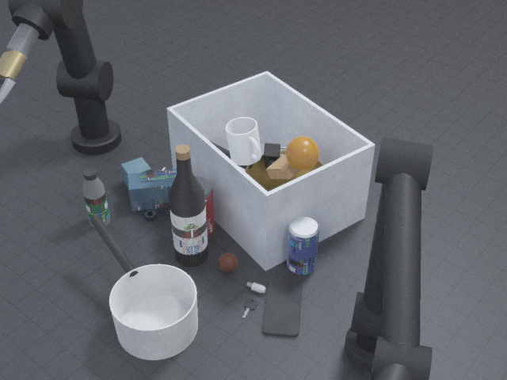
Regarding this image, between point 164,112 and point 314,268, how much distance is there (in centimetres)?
75.5

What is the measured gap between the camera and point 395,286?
3.369 feet

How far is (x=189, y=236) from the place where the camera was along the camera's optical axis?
1417 mm

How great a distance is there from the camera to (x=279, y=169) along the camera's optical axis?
1.514m

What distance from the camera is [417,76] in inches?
83.52

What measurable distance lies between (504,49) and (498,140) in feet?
1.838

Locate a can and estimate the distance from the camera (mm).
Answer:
(303, 245), 1397 mm

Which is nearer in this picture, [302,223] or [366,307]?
[366,307]

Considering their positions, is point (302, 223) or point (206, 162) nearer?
point (302, 223)

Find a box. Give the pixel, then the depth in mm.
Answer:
[150, 189], 1589 mm

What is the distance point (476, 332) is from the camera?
1.341 metres

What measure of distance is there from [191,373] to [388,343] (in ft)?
1.411

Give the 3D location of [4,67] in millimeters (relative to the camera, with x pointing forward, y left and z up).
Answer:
(1272, 480, 236)

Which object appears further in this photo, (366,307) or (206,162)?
(206,162)

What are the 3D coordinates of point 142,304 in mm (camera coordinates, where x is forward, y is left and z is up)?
(1391, 235, -241)

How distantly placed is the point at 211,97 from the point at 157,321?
0.578 meters

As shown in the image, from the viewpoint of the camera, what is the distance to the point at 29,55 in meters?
2.227

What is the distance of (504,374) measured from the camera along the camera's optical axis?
126.3 centimetres

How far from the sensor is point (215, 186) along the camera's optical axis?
1.520 metres
